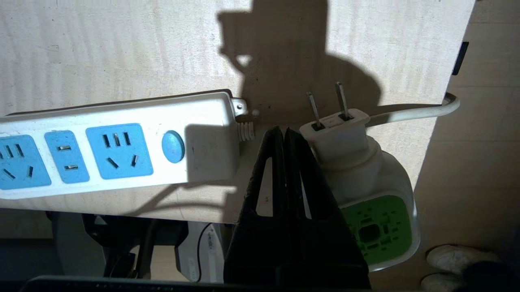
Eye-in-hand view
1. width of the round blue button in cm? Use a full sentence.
The real-world width of the round blue button is close to 1.4 centimeters.
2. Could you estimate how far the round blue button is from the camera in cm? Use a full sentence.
In this image, the depth of the round blue button is roughly 16.3 centimeters.
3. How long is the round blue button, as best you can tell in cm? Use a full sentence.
Lengthwise, the round blue button comes in at around 2.1 centimeters.
